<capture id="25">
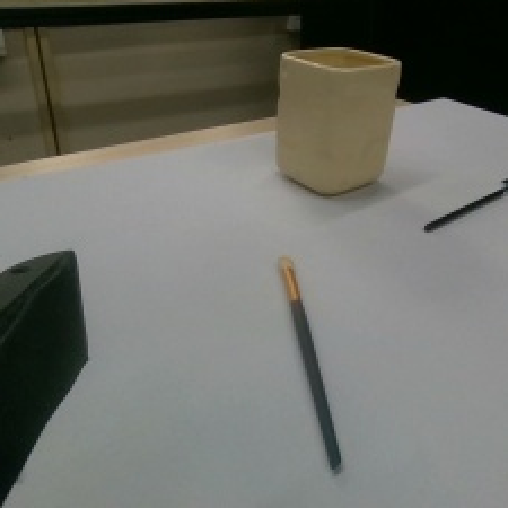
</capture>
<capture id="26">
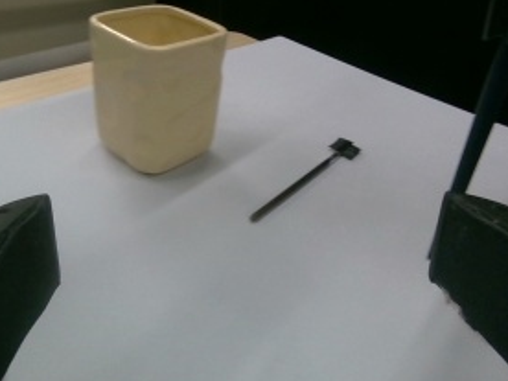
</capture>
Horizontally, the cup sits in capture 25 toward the right.
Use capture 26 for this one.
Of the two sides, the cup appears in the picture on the left.
